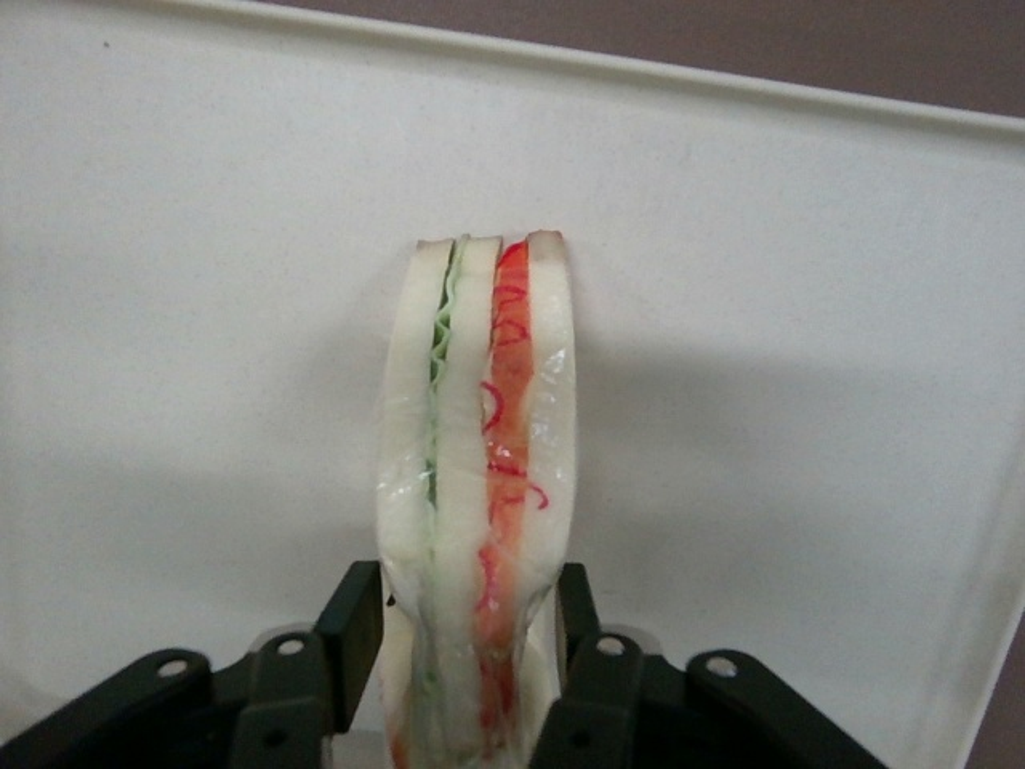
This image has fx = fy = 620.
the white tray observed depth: 0.203 metres.
